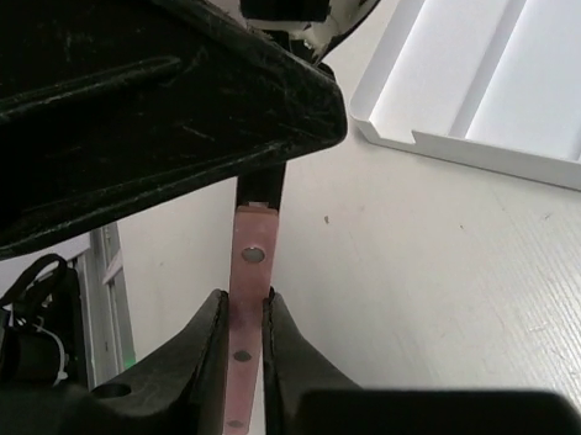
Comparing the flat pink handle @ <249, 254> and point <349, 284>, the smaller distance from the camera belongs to the flat pink handle @ <249, 254>.
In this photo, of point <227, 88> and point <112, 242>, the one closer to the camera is point <227, 88>.
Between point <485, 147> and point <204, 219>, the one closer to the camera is point <485, 147>.
